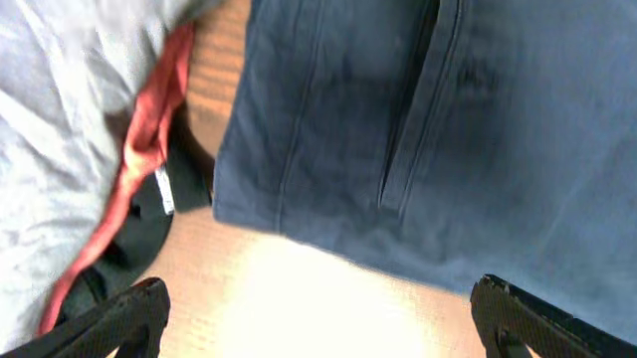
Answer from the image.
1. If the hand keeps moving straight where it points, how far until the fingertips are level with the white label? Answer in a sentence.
In the pointing direction, the distance still to close between the jaws and the white label is 105 mm.
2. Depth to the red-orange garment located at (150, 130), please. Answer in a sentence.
From where the picture was taken, the red-orange garment located at (150, 130) is about 189 mm away.
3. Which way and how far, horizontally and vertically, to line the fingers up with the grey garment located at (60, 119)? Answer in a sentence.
In the wrist camera view, aligning the jaws with the grey garment located at (60, 119) takes a move of 149 mm left and 22 mm up.
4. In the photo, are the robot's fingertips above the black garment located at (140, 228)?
No.
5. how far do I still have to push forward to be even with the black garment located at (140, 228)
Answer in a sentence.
The forward distance from the fingertips along the gripper's pointing direction to the black garment located at (140, 228) is 105 mm.
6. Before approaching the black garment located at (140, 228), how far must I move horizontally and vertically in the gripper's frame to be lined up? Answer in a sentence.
The alignment correction needed for the black garment located at (140, 228) in gripper coordinates is 118 mm left and 50 mm down.
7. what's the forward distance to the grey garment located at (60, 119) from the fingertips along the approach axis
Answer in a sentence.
Along where the gripper points, the separation between its tips and the grey garment located at (60, 119) is 109 mm.
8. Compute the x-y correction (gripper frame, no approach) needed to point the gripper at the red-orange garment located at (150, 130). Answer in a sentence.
The horizontal and vertical correction to target the red-orange garment located at (150, 130) is 99 mm left and 15 mm up.
